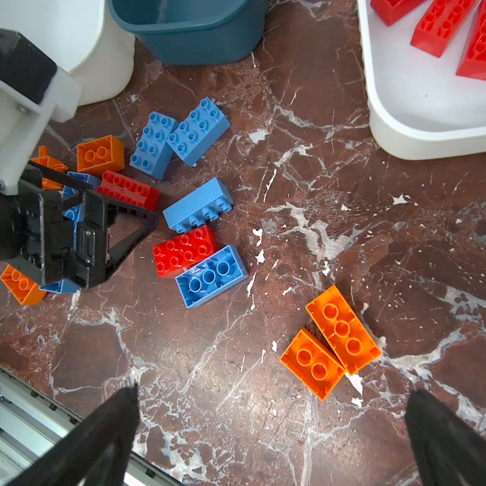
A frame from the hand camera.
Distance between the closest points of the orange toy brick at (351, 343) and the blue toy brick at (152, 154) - 208 mm
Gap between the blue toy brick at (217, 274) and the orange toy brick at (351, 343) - 65 mm
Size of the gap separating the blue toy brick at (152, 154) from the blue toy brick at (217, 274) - 106 mm
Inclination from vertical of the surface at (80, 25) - 90°
